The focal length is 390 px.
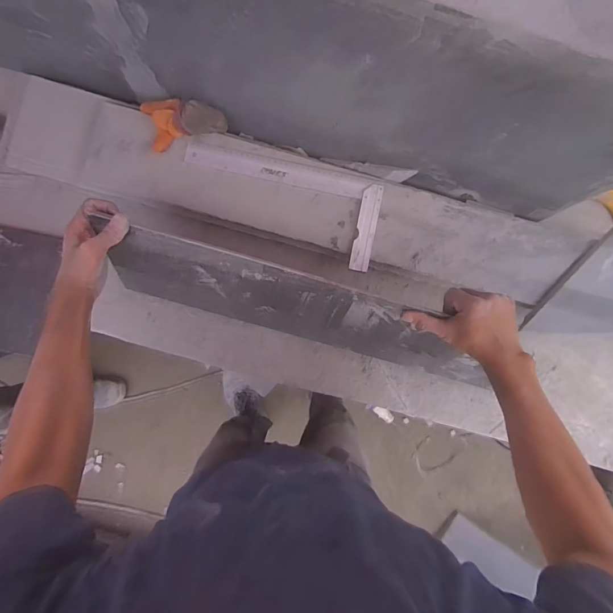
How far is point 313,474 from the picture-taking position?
42.5cm

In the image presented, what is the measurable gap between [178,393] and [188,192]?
39.99 inches

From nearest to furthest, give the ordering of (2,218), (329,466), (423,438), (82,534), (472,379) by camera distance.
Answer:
(82,534) → (329,466) → (472,379) → (2,218) → (423,438)

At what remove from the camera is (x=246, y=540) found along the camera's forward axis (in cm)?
27.7

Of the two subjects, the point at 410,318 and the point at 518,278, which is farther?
the point at 518,278

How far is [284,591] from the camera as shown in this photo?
0.745ft

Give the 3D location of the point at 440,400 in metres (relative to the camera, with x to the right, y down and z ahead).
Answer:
(0.275, 0.191, 0.790)

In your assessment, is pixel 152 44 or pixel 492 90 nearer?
pixel 492 90

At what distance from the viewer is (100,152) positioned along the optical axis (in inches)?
27.27

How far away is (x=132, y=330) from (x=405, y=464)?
1223 millimetres

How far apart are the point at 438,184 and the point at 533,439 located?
49.3cm

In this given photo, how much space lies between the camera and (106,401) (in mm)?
1450

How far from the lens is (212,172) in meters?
0.694

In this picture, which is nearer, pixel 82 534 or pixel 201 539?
pixel 201 539

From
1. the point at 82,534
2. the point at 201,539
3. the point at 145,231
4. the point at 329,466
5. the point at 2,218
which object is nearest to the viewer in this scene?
the point at 201,539

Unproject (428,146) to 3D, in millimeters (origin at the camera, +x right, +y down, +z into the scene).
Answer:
(204, -267, 645)

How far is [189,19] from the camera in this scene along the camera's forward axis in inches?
19.94

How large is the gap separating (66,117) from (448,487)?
5.634 ft

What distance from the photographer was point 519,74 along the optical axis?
44.1cm

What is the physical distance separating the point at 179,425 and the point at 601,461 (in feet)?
4.379

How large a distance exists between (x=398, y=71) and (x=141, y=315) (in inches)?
23.74

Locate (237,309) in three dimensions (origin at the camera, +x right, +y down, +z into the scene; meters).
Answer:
(-0.120, 0.005, 0.674)

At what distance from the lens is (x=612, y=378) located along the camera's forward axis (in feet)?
2.627
